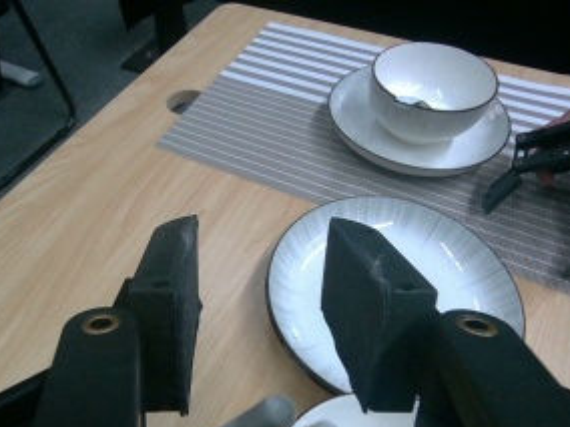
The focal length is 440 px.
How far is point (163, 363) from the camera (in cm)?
7.9
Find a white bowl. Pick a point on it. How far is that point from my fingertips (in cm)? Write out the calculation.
Where the fingertips would meet: at (260, 270), depth ≈ 11.4 cm
White bowl: at (434, 85), depth ≈ 45.2 cm
Forward = object depth − fingertip depth = 45.2 − 11.4 = 33.8 cm
Right of the fingertips ≈ 21.1 cm
Down from the fingertips ≈ -17.1 cm
Distance = √(forward² + right² + down²) = √(33.8² + 21.1² + (-17.1)²) = 43.4 cm
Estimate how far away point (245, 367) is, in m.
0.325
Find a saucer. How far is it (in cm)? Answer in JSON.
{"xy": [440, 159], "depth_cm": 43.5}
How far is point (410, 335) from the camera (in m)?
0.077
